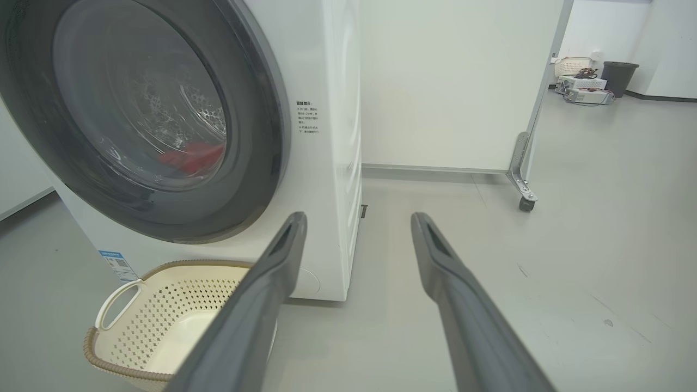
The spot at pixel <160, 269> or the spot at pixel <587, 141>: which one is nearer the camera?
Between the spot at pixel <160, 269> and the spot at pixel <587, 141>, the one more in the foreground is the spot at pixel <160, 269>.

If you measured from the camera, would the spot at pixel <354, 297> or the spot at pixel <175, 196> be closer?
Between the spot at pixel <354, 297> and the spot at pixel <175, 196>, the one closer to the camera is the spot at pixel <175, 196>.

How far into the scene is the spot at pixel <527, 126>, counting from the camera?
From the viewpoint of this photo, the spot at pixel <527, 126> is 935 mm away.

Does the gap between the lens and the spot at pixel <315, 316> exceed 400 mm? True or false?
true

